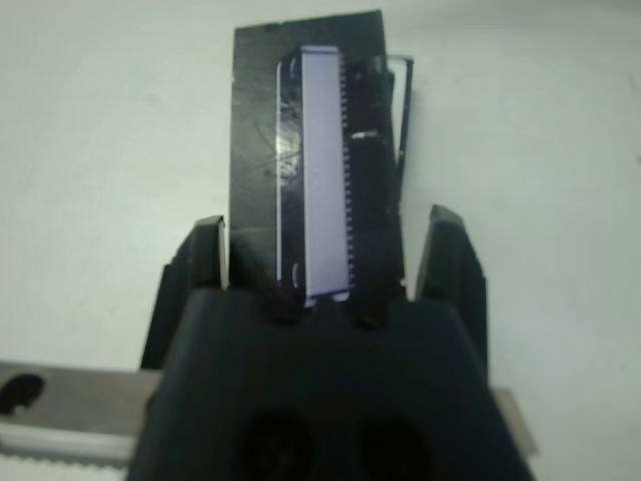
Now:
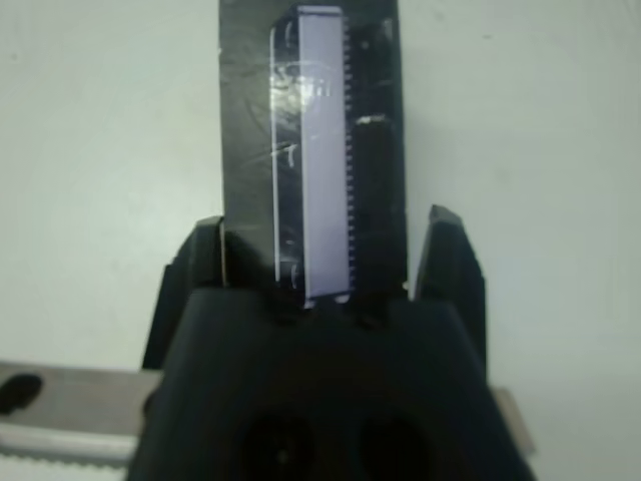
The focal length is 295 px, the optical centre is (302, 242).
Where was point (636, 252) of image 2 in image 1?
[600, 258]
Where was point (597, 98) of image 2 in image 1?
[576, 137]
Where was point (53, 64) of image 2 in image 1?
[151, 87]
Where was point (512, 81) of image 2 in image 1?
[503, 121]
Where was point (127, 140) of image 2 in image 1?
[201, 146]
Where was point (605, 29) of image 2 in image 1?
[591, 82]
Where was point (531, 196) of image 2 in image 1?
[511, 208]
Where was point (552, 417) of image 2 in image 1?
[516, 380]
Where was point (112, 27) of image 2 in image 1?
[197, 64]
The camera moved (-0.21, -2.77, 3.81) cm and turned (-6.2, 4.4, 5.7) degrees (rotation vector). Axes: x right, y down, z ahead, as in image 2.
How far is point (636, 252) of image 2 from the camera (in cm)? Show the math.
Match in image 1: (600, 258)
Lens distortion: too large to triangulate
Depth by eye ≈ 12.2 cm
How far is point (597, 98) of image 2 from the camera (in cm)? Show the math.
Match in image 1: (576, 137)
Lens distortion: too large to triangulate
Depth by eye ≈ 14.3 cm
